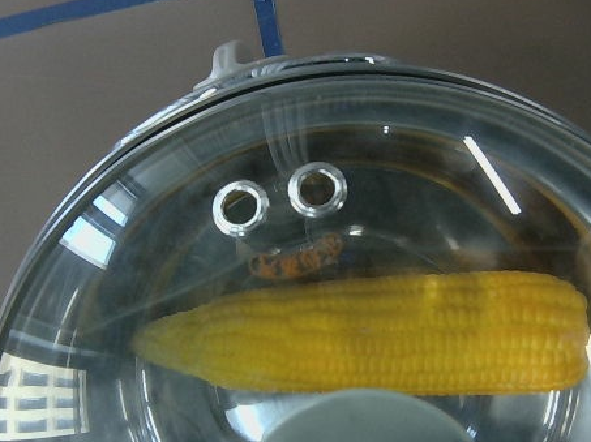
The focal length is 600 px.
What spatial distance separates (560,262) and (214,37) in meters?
0.200

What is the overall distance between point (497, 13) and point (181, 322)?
0.213 meters

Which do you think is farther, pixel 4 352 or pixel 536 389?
pixel 536 389

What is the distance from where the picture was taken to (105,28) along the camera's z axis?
31.7 centimetres

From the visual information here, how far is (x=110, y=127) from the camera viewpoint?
32.0cm

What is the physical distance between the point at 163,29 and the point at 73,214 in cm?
15.6

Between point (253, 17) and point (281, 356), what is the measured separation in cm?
17.6

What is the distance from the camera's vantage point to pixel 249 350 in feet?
0.751

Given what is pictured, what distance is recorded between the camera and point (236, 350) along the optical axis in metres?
0.230

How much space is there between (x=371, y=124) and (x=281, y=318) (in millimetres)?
81

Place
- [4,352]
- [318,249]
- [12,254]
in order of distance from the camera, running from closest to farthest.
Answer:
[4,352] < [318,249] < [12,254]

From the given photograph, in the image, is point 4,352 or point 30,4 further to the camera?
point 30,4

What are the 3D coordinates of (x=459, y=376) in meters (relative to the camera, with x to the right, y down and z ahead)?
(0.061, 0.058, 0.219)

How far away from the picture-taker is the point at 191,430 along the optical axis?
27.4 cm

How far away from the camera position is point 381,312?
22.3 cm

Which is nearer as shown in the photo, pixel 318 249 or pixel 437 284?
pixel 437 284

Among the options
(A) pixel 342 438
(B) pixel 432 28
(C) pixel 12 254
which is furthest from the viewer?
(C) pixel 12 254

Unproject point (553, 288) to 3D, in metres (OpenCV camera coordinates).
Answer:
(0.097, 0.025, 0.221)

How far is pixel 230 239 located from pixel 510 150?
0.116m

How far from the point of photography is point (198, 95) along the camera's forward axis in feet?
0.618

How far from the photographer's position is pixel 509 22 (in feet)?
0.983

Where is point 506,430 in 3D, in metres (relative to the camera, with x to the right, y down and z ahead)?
(0.094, 0.094, 0.261)

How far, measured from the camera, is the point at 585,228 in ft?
0.627
